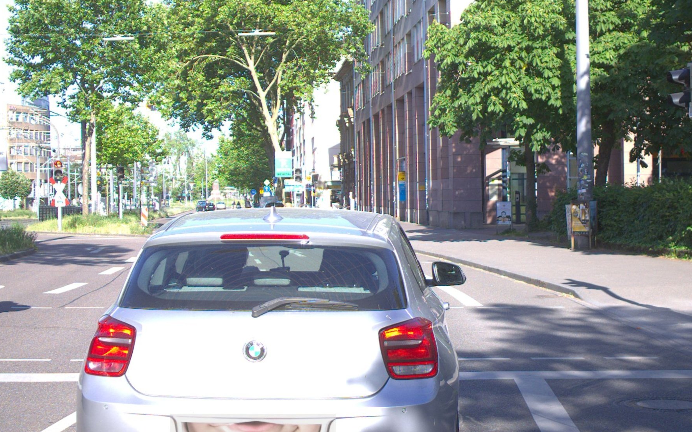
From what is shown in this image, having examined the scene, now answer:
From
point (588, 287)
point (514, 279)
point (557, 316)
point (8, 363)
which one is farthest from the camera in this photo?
point (514, 279)

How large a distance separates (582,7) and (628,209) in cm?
630

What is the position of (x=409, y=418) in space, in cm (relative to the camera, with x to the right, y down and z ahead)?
(27, 85, 561)

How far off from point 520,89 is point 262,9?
4256 cm

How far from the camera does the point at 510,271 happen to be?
89.5ft

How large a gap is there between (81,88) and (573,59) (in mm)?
33675

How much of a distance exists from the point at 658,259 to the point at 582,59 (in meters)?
9.82

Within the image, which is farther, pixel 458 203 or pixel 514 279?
pixel 458 203

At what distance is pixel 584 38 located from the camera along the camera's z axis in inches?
1453

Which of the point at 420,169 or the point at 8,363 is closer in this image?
the point at 8,363

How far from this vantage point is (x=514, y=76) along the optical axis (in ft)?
118

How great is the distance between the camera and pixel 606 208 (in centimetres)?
3433

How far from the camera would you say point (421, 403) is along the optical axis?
18.6ft

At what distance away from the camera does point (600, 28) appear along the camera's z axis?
37536 millimetres

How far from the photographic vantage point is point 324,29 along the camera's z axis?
253 feet

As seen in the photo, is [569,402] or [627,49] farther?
[627,49]

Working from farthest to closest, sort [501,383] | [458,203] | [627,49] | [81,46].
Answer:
[458,203]
[81,46]
[627,49]
[501,383]

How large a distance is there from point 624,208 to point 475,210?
24.6 meters

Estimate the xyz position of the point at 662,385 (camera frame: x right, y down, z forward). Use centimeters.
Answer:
(255, 136, 1077)

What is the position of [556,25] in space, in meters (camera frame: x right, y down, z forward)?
(5.77, -5.20, 36.65)

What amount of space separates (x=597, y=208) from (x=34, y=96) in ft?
132

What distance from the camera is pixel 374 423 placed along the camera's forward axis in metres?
5.54

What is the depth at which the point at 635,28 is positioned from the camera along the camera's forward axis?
3857 cm
